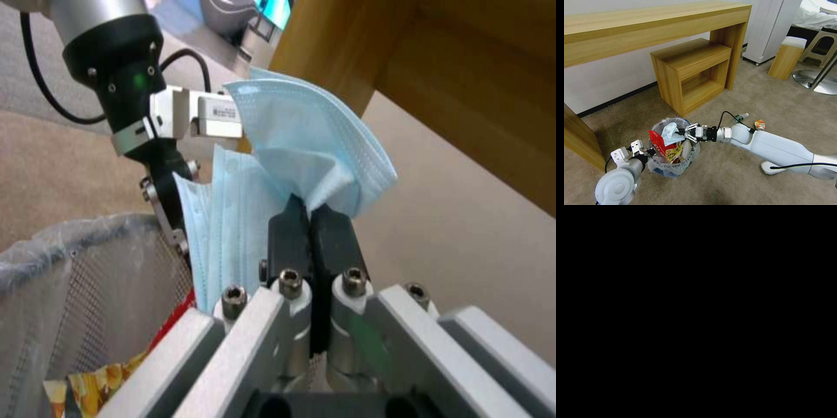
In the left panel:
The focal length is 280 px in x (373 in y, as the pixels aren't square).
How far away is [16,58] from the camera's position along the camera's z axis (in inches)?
39.62

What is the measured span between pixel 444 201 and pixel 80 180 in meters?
1.141

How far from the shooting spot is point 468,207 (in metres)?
0.918

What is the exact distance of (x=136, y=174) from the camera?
3.121 feet

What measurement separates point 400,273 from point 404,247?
7.5 centimetres

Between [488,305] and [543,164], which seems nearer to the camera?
[543,164]

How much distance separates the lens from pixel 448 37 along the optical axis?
70.9cm

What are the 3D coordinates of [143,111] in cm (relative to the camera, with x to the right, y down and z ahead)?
(-10.3, -5.6, 21.5)

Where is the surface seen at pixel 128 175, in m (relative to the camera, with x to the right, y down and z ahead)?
(-0.495, -0.081, 0.928)

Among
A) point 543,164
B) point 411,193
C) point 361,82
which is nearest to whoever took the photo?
point 543,164

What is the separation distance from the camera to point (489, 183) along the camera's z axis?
2.915 feet

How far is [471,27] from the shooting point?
663 mm

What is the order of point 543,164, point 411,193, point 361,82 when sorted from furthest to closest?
point 411,193 → point 361,82 → point 543,164

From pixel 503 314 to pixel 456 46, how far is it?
0.620 meters

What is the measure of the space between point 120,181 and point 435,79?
3.086 ft

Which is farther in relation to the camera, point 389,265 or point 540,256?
point 389,265

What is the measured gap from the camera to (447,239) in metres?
0.948

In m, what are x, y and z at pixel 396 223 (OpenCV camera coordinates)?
(0.438, 0.043, 1.043)

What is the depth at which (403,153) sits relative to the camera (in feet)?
3.409

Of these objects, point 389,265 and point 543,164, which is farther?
point 389,265

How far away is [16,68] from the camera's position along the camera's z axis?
3.244 ft

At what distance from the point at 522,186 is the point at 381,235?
0.503m

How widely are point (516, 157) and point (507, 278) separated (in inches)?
15.25
